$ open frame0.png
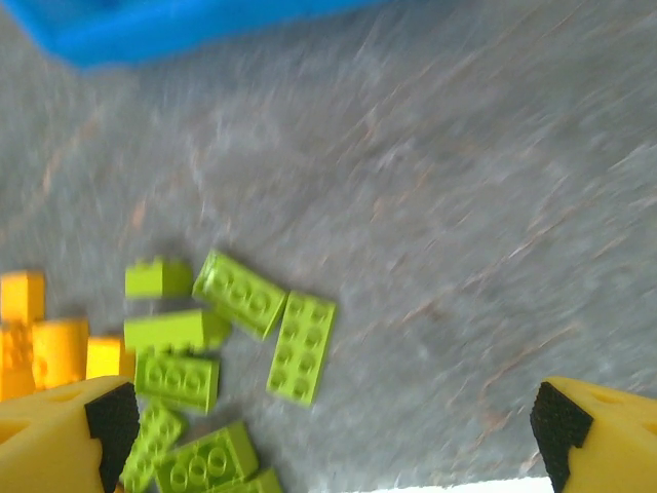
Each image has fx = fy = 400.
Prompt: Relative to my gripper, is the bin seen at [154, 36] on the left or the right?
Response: left

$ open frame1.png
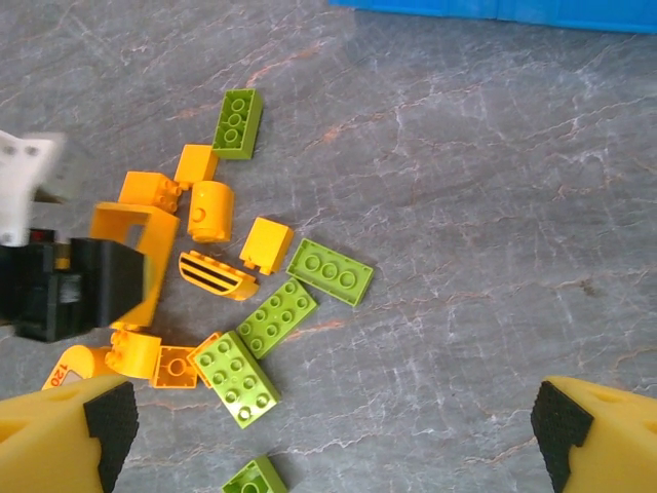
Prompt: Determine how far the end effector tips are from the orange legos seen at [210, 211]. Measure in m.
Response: around 0.280 meters

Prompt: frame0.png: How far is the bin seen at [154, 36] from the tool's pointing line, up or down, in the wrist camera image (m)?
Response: up by 0.081 meters

